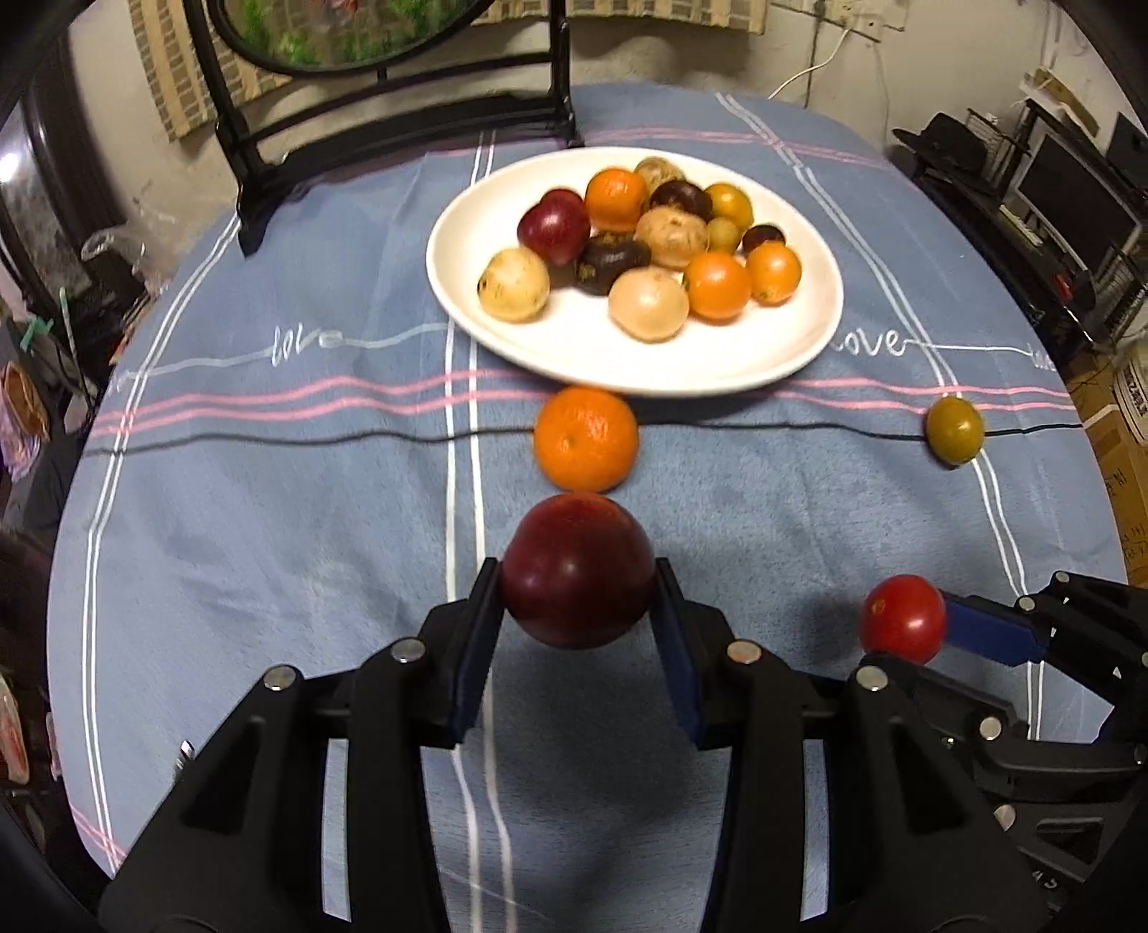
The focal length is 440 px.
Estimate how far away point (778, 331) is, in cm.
22.9
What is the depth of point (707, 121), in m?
0.375
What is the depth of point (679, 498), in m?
0.194
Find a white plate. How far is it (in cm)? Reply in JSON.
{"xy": [460, 288], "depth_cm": 22.8}
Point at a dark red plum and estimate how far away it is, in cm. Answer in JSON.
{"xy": [578, 571], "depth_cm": 9.8}
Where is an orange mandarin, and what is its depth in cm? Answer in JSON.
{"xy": [587, 438], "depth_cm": 17.4}
